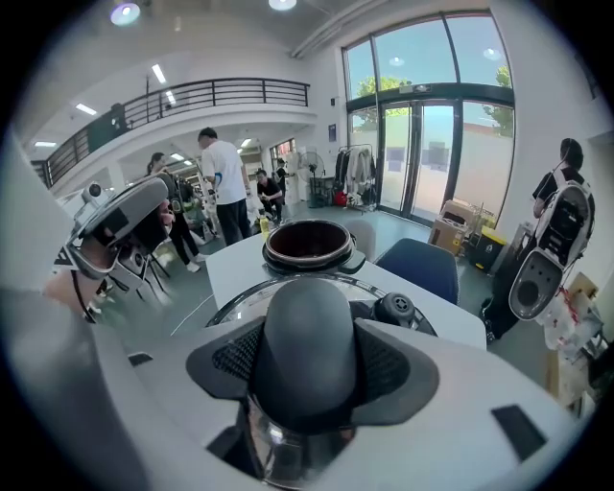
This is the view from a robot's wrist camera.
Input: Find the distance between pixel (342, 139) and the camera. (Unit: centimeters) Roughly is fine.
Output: 383cm.
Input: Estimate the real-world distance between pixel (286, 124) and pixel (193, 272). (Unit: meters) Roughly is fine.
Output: 5.57m.
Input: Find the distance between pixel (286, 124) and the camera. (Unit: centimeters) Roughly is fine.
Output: 431cm.
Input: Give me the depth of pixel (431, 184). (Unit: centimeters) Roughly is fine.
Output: 259cm.
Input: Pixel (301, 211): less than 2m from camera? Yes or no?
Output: No.
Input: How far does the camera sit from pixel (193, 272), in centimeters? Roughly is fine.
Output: 217cm.
